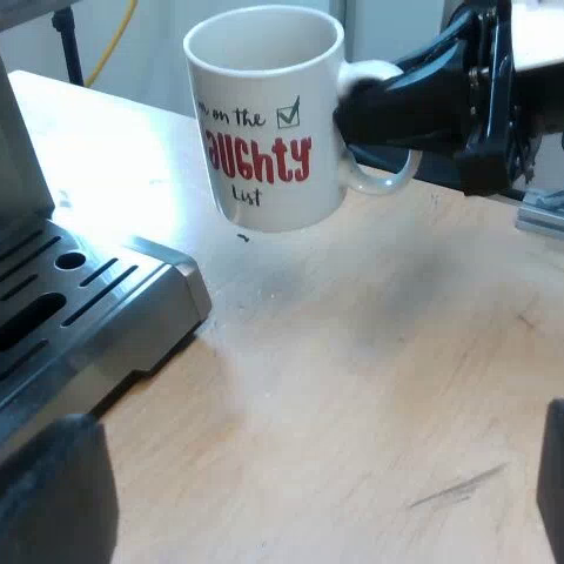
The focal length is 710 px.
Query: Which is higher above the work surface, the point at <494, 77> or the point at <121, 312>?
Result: The point at <494, 77>.
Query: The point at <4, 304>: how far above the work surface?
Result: 2.2 inches.
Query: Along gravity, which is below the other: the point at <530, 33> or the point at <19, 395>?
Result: The point at <19, 395>.
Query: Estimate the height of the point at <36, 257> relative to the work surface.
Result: 2.2 inches.
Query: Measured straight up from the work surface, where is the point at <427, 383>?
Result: 0.0 inches.
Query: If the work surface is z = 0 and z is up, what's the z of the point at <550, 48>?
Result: 8.8 inches.
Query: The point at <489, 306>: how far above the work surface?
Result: 0.0 inches.
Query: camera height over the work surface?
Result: 13.1 inches.
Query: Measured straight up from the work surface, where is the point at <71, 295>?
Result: 2.2 inches.
